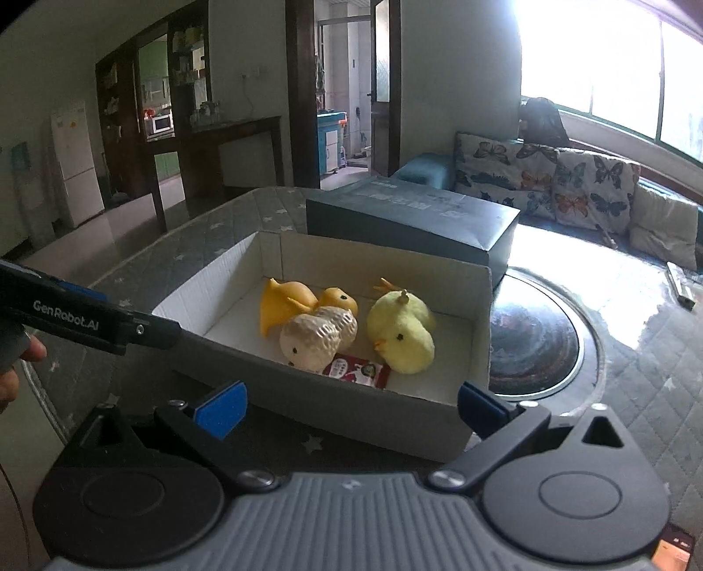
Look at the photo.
Which lies at a shorter distance from the camera: the surface at (185, 173) or the surface at (613, 207)? Tell me briefly. The surface at (613, 207) is nearer the lens.
Measure how far the surface at (611, 373) and the surface at (159, 230) are from each other. No need to be exact. Tell me briefly. They're about 2.9 meters apart.
what is distance between the surface at (613, 207) and the surface at (349, 294)
No need to be exact. Tell me briefly. About 1.9 meters apart.
Are the camera and the surface at (349, 294) separated by more than 0.88 meters? no
The surface at (210, 60) — depth? No need to be exact. Tell me briefly. Its depth is about 2.0 meters.
I want the one farther from the camera, the surface at (614, 235) or the surface at (159, 230). Tell me briefly. The surface at (159, 230) is further away.
